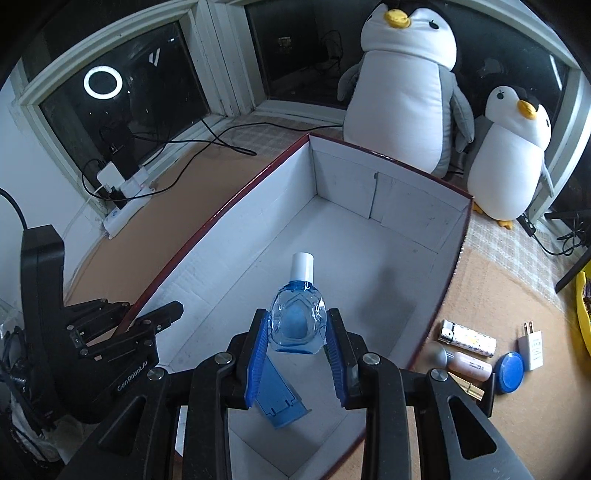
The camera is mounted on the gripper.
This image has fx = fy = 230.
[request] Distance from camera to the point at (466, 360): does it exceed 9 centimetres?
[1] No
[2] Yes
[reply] [2]
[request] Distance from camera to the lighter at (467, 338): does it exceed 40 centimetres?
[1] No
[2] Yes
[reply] [1]
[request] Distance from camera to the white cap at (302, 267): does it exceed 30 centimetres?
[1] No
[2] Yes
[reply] [1]
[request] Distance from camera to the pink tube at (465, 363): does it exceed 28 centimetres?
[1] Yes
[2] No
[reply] [2]
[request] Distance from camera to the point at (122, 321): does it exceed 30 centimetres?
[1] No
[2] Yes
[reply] [1]
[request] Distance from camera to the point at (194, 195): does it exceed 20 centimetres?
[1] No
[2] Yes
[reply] [2]
